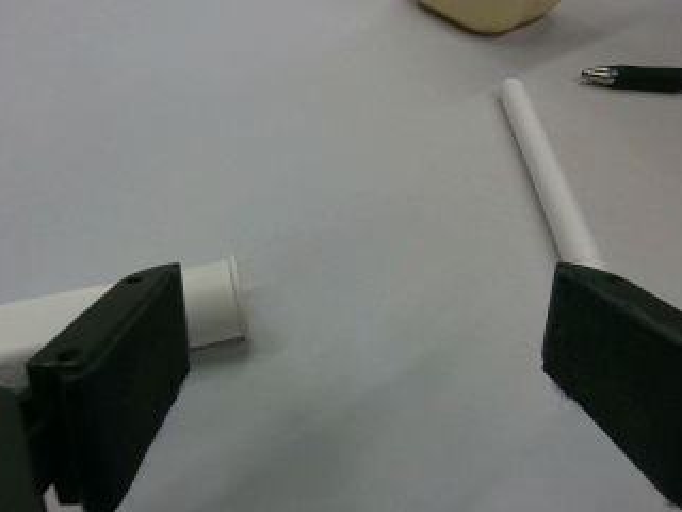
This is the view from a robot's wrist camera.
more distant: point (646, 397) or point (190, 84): point (190, 84)
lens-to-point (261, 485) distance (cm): 12
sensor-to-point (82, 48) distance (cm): 25
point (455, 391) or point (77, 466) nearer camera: point (77, 466)
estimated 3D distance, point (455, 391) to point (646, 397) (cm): 8
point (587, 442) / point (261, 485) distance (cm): 9
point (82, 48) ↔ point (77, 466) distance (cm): 26
